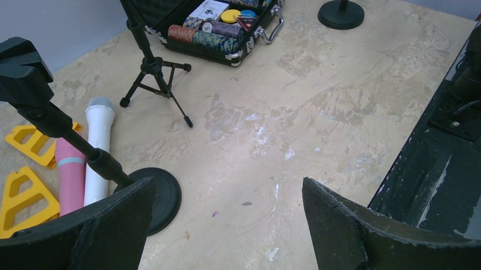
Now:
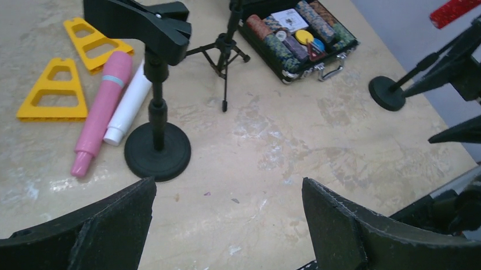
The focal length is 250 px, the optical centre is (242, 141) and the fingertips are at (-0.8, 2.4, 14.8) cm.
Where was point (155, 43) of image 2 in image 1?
[6, 92]
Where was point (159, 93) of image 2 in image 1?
[82, 144]
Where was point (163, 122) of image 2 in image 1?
[119, 170]
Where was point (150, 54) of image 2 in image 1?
[20, 108]
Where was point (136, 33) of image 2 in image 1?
out of view
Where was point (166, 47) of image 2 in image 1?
[16, 89]
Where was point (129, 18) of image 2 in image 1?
out of view
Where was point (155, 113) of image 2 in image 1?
[97, 166]
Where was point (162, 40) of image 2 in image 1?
[6, 84]
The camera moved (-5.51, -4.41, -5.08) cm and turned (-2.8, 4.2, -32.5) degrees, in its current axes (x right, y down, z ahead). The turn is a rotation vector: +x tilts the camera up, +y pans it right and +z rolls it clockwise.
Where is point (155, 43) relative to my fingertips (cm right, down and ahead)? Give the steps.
Same point in image 1: (6, 92)
Lens distortion: small
With the camera's turn undone = (6, 92) rotated by (2.8, -4.2, 32.5) degrees = (38, -61)
Disparity in x = 38 - 155 = -117 px
Pixels from centre = 38 - 242 = -204 px
Depth = (focal length × move right - pixels from centre × move ahead) / disparity = (250 × (-5.51) - (-204) × (-5.08)) / (-117) = (-1377.5 - 1036.32) / (-117) = -2413.82 / (-117) = 20.6 cm
Right of the camera = (x - centre x) × depth / focal length = (155 - 242) × 20.6 / 250 = -7.2 cm
Down from the camera = (y - centre y) × depth / focal length = (43 - 141) × 20.6 / 250 = -8.1 cm
From the fingertips = (right, down, depth) - fingertips = (-7.2, -8.1, 20.6) - (-0.8, 2.4, 14.8) = (-6.4, -10.5, 5.8) cm
If I closed now, would that point be between the fingertips? no
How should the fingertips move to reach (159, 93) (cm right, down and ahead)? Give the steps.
Same point in image 1: (82, 144)
Lens distortion: small
With the camera's turn undone = (82, 144) rotated by (2.8, -4.2, 32.5) degrees = (83, 35)
Disparity in x = 83 - 159 = -76 px
Pixels from centre = 83 - 242 = -159 px
Depth = (focal length × move right - pixels from centre × move ahead) / disparity = (250 × (-5.51) - (-159) × (-5.08)) / (-76) = (-1377.5 - 807.72) / (-76) = -2185.22 / (-76) = 28.8 cm
Right of the camera = (x - centre x) × depth / focal length = (159 - 242) × 28.8 / 250 = -9.6 cm
Down from the camera = (y - centre y) × depth / focal length = (93 - 141) × 28.8 / 250 = -5.5 cm
From the fingertips = (right, down, depth) - fingertips = (-9.6, -5.5, 28.8) - (-0.8, 2.4, 14.8) = (-8.8, -7.9, 14.0) cm
If I closed now, would that point be between the fingertips? no
